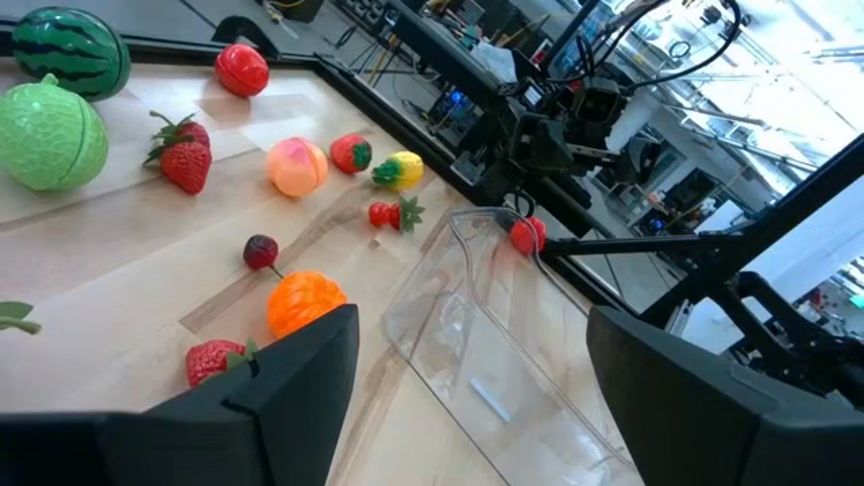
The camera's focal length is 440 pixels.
Does the extended centerline of the gripper come within 4 centimeters of the orange toy at 316,292?
Answer: no
Fingertips to the red fruit at 208,355: how far?
Answer: 15 centimeters
What distance along the pointing axis separates the jaws from the orange toy at 316,292?
Answer: 13 centimeters
From the wrist camera view, how far is the produce at 68,45 from the fingertips?
Answer: 33 centimeters
